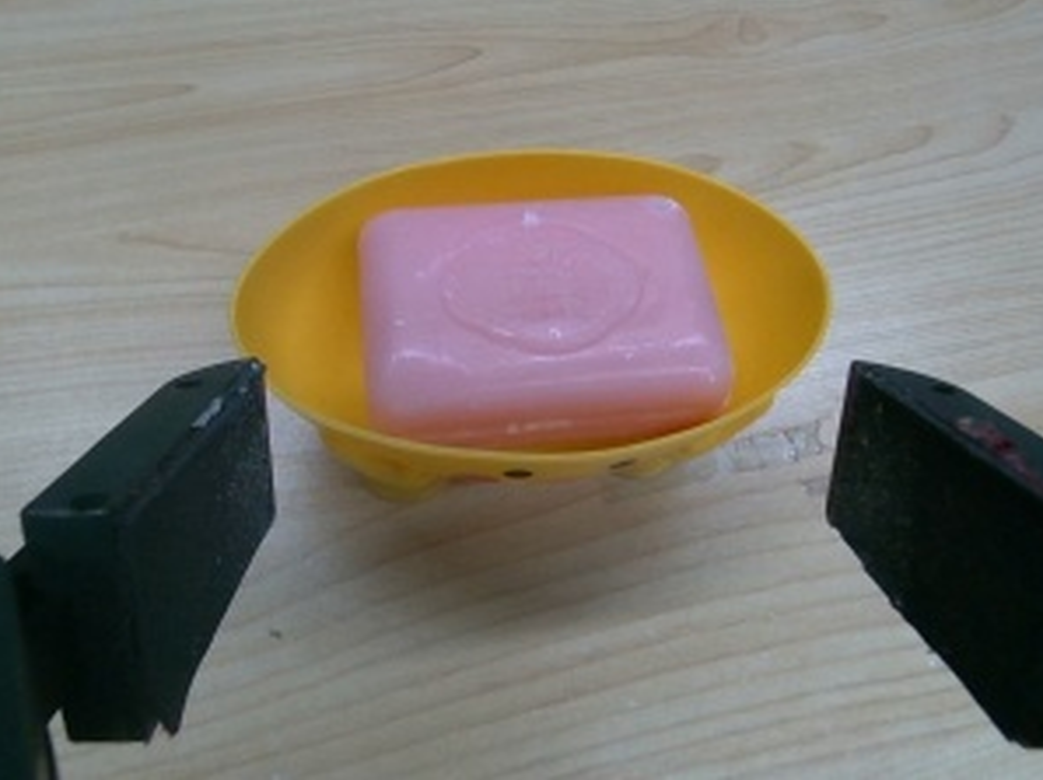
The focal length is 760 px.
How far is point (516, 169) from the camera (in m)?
0.177
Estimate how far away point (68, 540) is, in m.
0.065
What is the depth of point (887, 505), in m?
0.088
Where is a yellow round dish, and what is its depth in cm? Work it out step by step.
Pixel: (295, 299)
Edge pixels: (241, 348), (826, 286)
Size in the image = √((826 − 241)² + (348 − 286)²) = 588 px
Real size ≈ 12.6 cm
Depth = focal length × real size ÷ size in the image = 760 × 12.6 ÷ 588 = 16.3 cm
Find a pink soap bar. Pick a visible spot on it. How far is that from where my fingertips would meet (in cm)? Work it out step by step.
Where the fingertips would meet: at (544, 411), depth ≈ 11.4 cm
Pink soap bar: at (537, 302), depth ≈ 15.9 cm
Forward = object depth − fingertip depth = 15.9 − 11.4 = 4.5 cm
Right of the fingertips ≈ 0.2 cm
Down from the fingertips ≈ -2.0 cm
Total distance = √(forward² + right² + down²) = √(4.5² + 0.2² + (-2.0)²) = 4.9 cm
